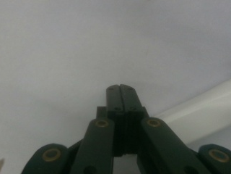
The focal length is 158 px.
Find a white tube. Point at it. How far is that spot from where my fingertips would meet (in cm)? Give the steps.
Where the fingertips would meet: at (117, 96), depth: about 11.2 cm
White tube: at (212, 105), depth: about 11.0 cm
Forward = object depth - fingertip depth = 11.0 - 11.2 = -0.2 cm
Right of the fingertips: about 6.7 cm
Down from the fingertips: about 0.6 cm
Total distance = sqrt(forward^2 + right^2 + down^2) = sqrt((-0.2)^2 + 6.7^2 + 0.6^2) = 6.7 cm
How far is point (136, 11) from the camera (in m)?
0.12
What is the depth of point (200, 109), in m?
0.11
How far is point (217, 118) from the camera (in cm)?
11.0
